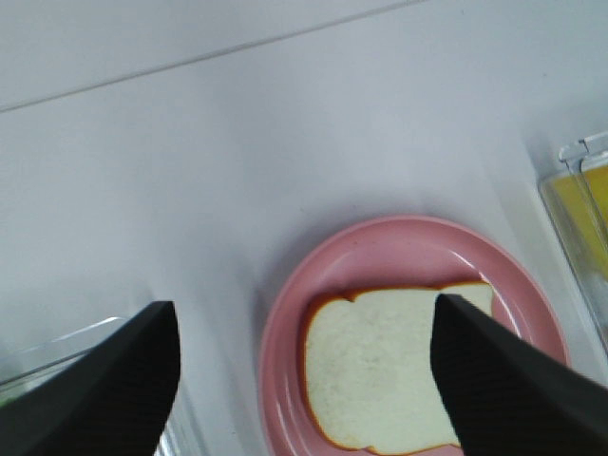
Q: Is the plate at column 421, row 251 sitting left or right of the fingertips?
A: I'd say right.
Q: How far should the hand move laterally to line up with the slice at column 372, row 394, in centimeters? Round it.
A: I'd say 5 centimeters right.
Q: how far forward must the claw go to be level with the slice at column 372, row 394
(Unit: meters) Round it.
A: Approximately 0.13 meters.
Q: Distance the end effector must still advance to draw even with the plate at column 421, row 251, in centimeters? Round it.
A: That'd be 20 centimeters.
